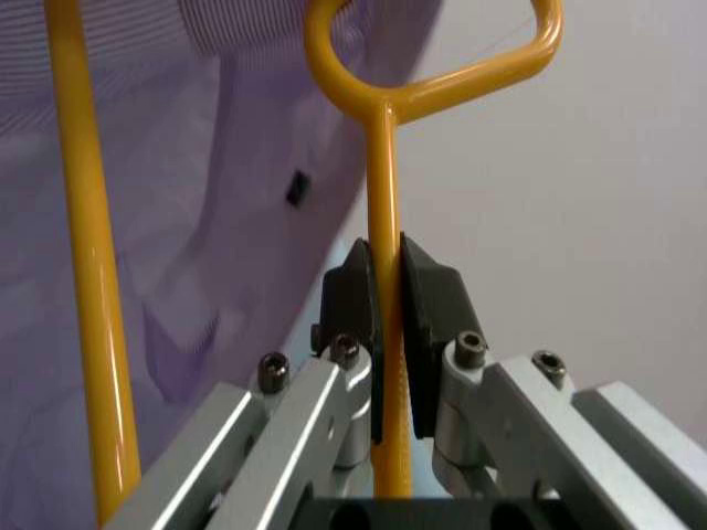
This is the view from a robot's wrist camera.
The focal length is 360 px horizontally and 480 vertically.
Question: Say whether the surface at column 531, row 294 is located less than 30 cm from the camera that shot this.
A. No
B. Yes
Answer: A.

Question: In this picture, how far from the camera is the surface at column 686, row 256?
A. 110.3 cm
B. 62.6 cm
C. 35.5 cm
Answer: B.

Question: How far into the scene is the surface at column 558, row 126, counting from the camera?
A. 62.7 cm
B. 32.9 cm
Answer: A.

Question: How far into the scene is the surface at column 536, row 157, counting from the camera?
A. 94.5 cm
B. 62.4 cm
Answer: B.

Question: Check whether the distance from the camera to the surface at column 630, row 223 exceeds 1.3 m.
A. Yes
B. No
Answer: B.

